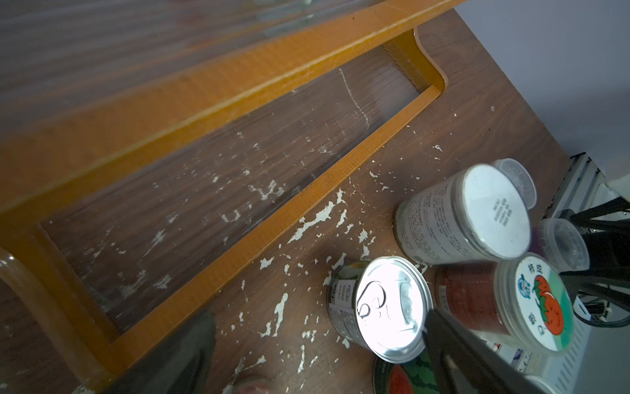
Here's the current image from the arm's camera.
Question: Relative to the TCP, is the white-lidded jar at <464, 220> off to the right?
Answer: yes

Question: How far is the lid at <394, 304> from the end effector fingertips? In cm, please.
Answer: about 11.3 cm

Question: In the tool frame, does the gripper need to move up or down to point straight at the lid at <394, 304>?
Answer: down

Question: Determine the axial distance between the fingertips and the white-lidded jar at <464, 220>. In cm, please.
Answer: about 9.9 cm

